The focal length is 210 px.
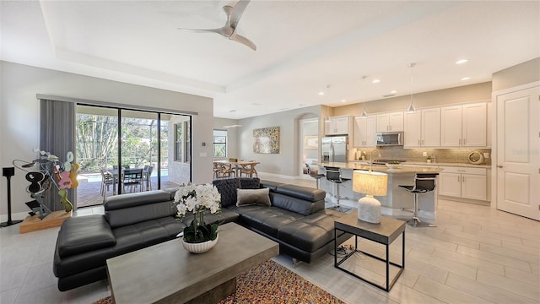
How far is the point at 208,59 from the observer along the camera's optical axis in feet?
13.5

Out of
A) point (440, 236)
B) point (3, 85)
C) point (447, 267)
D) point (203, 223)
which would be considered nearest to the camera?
point (203, 223)

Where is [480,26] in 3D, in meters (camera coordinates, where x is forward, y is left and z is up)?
(2.73, -2.69, 1.60)

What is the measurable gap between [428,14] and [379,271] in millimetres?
2983

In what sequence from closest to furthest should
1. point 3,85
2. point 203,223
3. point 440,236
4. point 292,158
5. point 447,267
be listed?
point 203,223, point 447,267, point 440,236, point 3,85, point 292,158

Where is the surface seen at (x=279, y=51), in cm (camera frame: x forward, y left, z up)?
(376, -17, 178)

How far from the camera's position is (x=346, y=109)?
7.70 m

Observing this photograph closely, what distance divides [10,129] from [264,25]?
4.89 metres

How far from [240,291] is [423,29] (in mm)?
3769

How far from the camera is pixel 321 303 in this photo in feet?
6.07

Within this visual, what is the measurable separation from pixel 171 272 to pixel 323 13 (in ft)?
10.5

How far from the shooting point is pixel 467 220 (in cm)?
387

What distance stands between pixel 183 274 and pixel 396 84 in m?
5.66

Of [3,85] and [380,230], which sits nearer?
[380,230]

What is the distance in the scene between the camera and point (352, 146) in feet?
23.9

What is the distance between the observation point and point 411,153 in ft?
20.6

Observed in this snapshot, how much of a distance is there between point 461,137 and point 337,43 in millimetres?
4421

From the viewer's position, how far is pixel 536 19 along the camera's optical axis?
259 cm

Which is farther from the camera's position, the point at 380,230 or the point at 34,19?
the point at 34,19

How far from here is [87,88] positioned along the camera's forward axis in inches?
177

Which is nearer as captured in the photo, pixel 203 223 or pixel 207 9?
pixel 203 223

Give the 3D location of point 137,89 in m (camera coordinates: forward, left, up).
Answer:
(5.11, 3.18, 1.48)

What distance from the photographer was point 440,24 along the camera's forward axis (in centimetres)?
266
